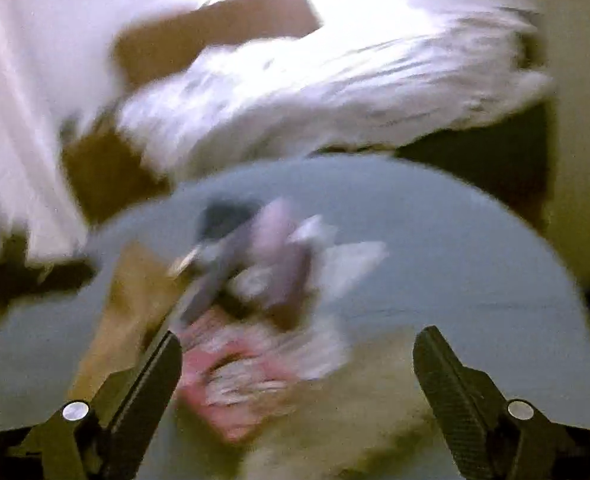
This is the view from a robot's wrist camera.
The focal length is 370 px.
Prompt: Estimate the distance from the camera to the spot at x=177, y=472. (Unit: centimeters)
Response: About 16.3 cm.

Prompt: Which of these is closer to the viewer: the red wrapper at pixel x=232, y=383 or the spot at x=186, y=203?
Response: The red wrapper at pixel x=232, y=383.

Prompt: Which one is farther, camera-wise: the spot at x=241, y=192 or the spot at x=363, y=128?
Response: The spot at x=363, y=128.

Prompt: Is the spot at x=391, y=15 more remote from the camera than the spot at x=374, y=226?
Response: Yep.

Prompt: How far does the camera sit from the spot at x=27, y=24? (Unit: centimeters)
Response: About 167.0 cm.

